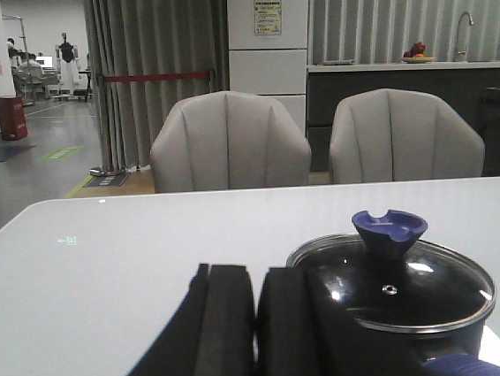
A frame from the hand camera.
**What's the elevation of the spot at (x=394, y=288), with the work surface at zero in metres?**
~0.099 meters

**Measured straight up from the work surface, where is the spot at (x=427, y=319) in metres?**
~0.091 meters

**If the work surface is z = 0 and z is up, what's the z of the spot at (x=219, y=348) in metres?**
~0.222 meters

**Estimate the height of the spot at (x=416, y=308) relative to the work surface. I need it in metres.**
~0.092 meters

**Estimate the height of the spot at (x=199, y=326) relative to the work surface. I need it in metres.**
~0.223 meters

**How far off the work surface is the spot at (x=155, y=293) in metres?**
~0.000 meters

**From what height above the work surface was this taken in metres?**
~0.274 meters

